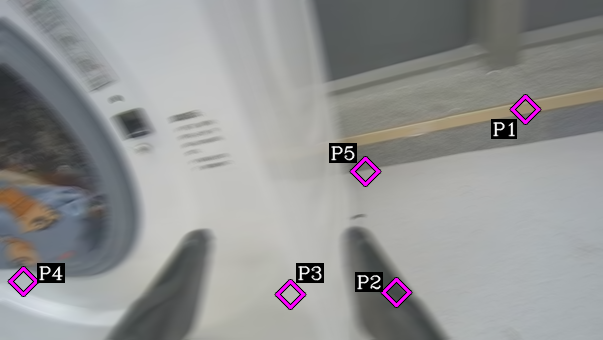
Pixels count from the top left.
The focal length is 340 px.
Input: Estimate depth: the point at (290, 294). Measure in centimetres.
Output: 35.7
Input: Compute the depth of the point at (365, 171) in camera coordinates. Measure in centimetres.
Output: 109.8
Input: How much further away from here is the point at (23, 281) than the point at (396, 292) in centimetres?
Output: 37.7
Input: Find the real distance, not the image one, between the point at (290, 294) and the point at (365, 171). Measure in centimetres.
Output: 78.1
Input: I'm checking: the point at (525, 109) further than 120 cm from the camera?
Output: no
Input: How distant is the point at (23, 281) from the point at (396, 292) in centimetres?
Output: 59.8
